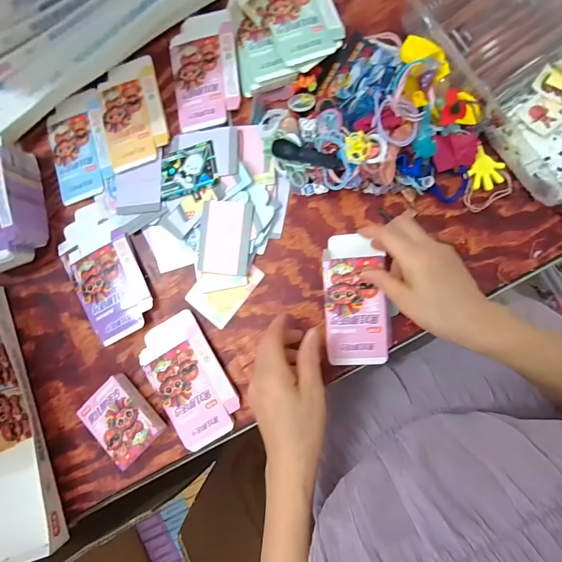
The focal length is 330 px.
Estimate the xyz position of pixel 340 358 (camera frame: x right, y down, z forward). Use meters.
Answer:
(0.067, 0.087, 0.370)

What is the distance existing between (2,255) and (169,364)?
241 mm

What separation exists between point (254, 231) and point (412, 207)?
188 mm

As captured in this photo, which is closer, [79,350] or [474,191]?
[474,191]

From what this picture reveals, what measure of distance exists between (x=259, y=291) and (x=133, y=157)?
24.3cm

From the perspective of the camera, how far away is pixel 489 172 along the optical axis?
36.7 centimetres

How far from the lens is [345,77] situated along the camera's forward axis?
0.379 meters

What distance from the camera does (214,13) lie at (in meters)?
0.427

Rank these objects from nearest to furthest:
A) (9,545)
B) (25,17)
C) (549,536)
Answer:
(549,536)
(25,17)
(9,545)

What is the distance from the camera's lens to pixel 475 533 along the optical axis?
0.174 m

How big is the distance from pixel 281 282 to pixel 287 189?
117mm

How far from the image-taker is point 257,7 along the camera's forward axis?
1.297ft

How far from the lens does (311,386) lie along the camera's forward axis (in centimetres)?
31.0

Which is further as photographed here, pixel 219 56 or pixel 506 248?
pixel 219 56

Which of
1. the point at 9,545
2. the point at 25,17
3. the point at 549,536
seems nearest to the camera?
the point at 549,536

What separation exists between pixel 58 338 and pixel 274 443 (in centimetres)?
32.4

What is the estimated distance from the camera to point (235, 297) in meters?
0.407

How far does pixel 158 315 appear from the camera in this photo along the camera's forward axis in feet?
1.398

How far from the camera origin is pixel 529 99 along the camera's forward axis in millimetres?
345

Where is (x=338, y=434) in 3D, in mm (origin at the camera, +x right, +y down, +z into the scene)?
(66, 175, 377)

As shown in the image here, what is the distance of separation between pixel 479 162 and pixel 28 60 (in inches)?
22.08

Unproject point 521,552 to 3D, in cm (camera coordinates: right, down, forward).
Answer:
(11.7, 13.2, 16.0)

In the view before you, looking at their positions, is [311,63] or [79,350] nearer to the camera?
[311,63]
